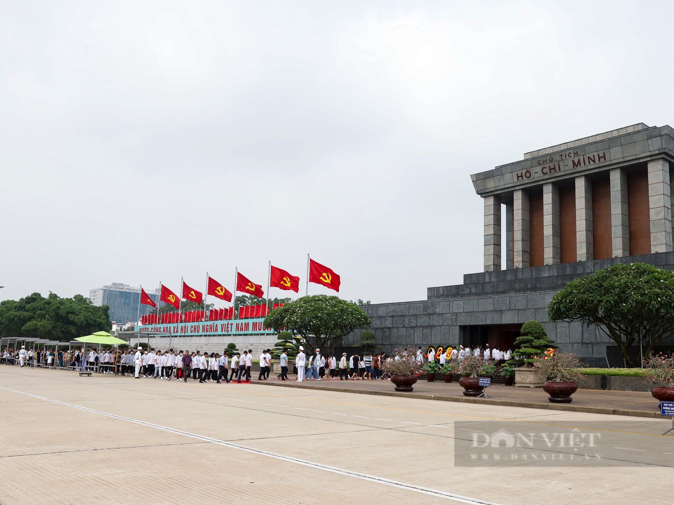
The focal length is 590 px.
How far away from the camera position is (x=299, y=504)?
5927 mm

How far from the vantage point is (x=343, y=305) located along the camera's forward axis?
40813 mm

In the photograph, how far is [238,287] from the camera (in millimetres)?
52817

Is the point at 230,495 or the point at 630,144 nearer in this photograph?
the point at 230,495

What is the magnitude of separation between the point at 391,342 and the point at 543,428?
2975 centimetres

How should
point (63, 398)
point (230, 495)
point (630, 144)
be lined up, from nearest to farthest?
point (230, 495), point (63, 398), point (630, 144)

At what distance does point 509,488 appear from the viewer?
6.68m

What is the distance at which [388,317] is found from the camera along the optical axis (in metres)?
42.5

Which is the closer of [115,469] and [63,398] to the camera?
[115,469]

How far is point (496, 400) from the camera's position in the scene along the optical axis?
19.3m

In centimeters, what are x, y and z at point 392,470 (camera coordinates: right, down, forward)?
(73, 286, 773)

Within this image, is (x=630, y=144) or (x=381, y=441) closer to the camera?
(x=381, y=441)

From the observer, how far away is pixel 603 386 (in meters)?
25.1

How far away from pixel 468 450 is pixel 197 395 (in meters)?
13.7

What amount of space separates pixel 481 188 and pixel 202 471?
42350mm

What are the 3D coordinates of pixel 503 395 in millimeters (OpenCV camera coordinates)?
(6262, 5386, 22033)

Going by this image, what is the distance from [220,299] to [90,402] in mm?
39718

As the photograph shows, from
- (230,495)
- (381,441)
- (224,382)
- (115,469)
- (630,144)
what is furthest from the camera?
(630,144)

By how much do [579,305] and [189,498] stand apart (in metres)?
23.8

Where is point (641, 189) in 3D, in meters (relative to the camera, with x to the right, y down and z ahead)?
(20.67, -4.28, 39.24)

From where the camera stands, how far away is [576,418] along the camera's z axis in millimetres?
14939

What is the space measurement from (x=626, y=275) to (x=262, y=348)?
35.3 meters

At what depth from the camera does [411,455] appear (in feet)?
29.2
